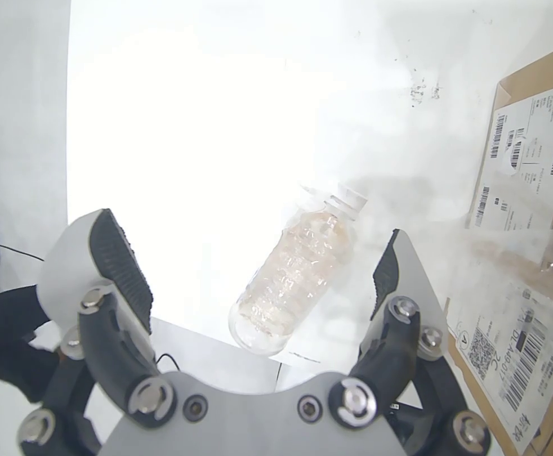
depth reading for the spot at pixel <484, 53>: 8.6in.
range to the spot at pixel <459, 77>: 8.9in.
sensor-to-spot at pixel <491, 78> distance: 8.7in.
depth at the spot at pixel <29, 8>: 37.7in.
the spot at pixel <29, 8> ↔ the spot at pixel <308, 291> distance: 64.3in.
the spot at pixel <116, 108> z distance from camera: 11.8in.
